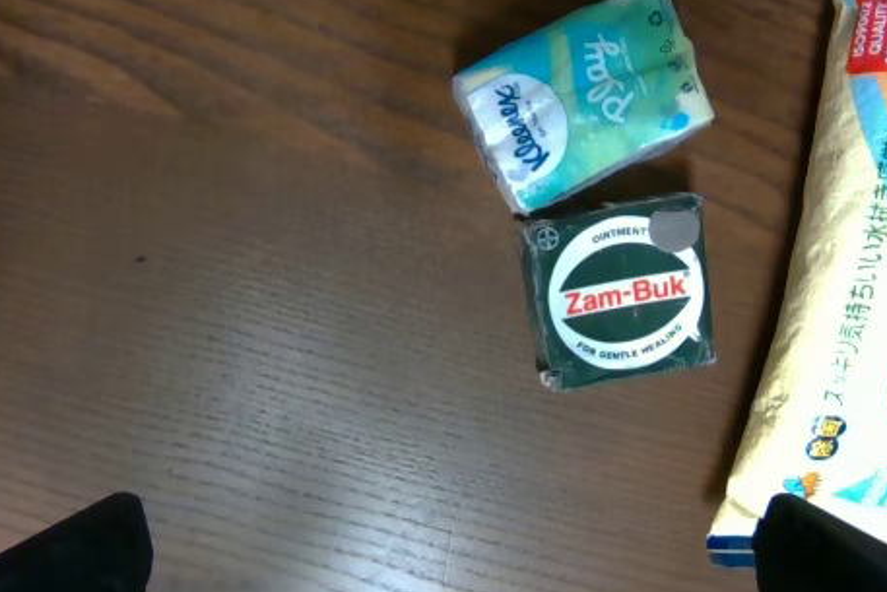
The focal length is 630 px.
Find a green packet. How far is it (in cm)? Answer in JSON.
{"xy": [583, 98], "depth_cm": 20.3}
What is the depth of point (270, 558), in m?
0.267
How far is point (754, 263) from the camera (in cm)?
24.9
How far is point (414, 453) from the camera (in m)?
0.260
